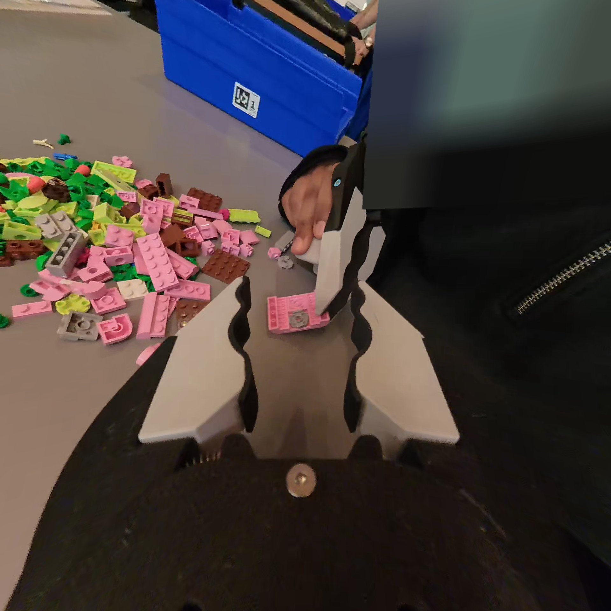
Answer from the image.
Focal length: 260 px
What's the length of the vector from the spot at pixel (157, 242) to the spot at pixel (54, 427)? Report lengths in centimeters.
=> 12.6 centimeters
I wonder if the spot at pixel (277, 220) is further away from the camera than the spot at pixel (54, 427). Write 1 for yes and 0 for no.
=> 1
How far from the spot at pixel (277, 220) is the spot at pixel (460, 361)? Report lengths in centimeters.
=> It's about 23.3 centimeters.
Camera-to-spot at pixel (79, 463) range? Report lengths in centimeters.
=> The depth is 5.6 centimeters.
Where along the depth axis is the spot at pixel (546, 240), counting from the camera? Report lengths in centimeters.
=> I'd say 17.9 centimeters.
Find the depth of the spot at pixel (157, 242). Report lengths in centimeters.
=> The depth is 19.1 centimeters.
